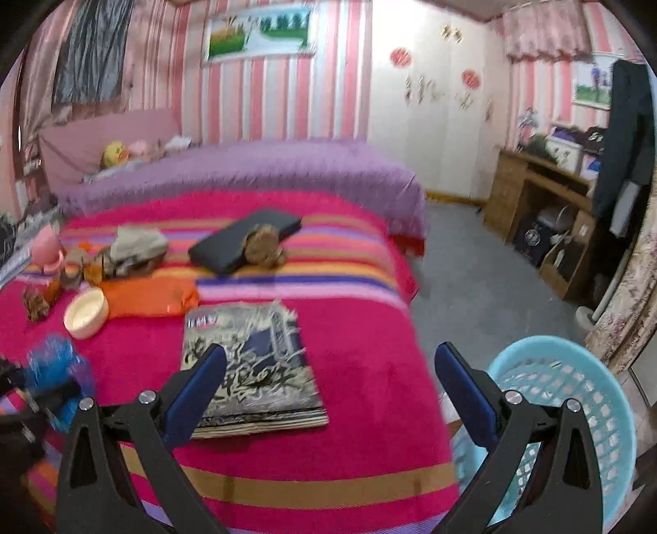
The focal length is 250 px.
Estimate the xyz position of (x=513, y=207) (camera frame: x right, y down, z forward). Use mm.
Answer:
(1433, -484, 1541)

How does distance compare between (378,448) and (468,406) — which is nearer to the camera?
(468,406)

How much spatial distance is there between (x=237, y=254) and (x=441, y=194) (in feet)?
8.390

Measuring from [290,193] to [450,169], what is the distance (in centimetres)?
236.7

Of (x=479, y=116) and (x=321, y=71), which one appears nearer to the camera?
(x=479, y=116)

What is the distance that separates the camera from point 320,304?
0.763 feet

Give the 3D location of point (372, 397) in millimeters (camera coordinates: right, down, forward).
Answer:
(29, 87, 156)

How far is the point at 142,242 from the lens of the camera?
26.4cm

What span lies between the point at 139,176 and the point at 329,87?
2223mm

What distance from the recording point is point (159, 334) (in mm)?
185

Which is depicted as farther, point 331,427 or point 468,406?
point 331,427

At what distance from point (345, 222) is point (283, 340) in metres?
0.247

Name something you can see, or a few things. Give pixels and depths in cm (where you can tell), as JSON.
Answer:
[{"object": "light-blue mesh basket", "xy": [575, 394]}, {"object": "wooden desk", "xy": [534, 192], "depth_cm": 140.7}, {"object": "purple cover", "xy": [255, 172], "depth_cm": 94.4}]

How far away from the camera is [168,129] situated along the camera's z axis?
217.5cm

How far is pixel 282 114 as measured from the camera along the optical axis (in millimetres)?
2444

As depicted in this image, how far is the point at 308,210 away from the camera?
15.93 inches

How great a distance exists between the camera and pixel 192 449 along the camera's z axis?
0.110 m

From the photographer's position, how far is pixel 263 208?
377 millimetres
